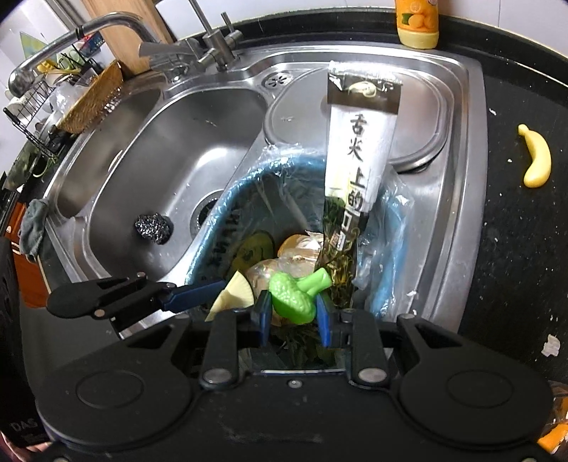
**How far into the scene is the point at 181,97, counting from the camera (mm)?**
411

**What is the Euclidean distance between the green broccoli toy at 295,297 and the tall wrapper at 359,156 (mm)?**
101

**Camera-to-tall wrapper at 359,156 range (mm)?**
169

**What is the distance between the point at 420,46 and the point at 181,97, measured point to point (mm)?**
406

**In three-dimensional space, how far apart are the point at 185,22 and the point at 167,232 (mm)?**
467

